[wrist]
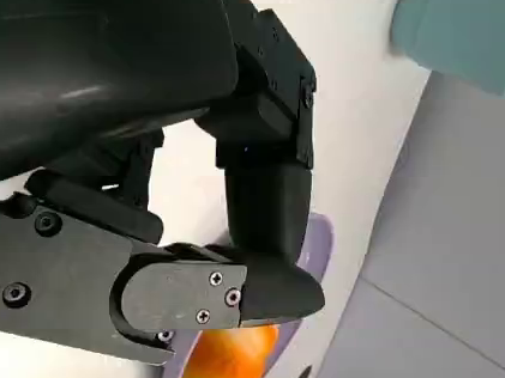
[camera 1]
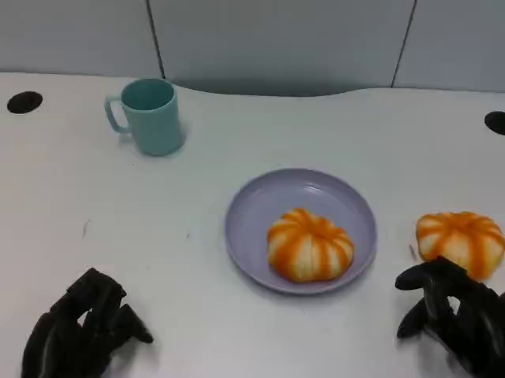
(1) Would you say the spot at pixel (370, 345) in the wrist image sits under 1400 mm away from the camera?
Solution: Yes
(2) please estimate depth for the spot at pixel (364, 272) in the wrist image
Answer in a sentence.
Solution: Seen from the camera, the spot at pixel (364, 272) in the wrist image lies at a depth of 593 mm.
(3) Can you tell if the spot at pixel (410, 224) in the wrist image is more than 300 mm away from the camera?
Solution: Yes
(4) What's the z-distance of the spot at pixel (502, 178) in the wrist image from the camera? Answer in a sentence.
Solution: The camera sees the spot at pixel (502, 178) in the wrist image at a depth of 473 mm.
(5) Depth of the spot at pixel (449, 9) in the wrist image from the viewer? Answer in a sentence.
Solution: Measured from the camera, the spot at pixel (449, 9) in the wrist image is 312 mm away.
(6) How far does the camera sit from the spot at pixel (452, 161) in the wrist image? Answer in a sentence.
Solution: The depth at the spot at pixel (452, 161) in the wrist image is 500 mm.
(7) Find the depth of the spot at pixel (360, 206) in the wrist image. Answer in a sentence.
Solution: The estimated depth of the spot at pixel (360, 206) in the wrist image from the camera is 493 mm.
